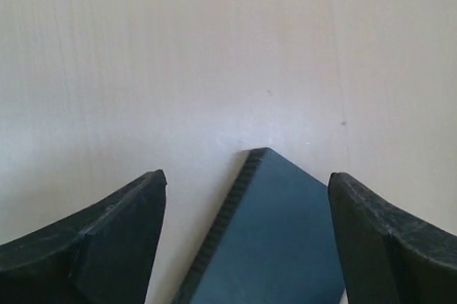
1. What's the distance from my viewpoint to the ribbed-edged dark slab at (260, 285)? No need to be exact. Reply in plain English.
It's roughly 24cm from the lens.
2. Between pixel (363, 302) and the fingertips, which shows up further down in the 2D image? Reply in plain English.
In the 2D image, pixel (363, 302) appears further down.
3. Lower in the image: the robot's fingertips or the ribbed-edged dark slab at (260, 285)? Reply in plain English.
The ribbed-edged dark slab at (260, 285) is lower in the image.
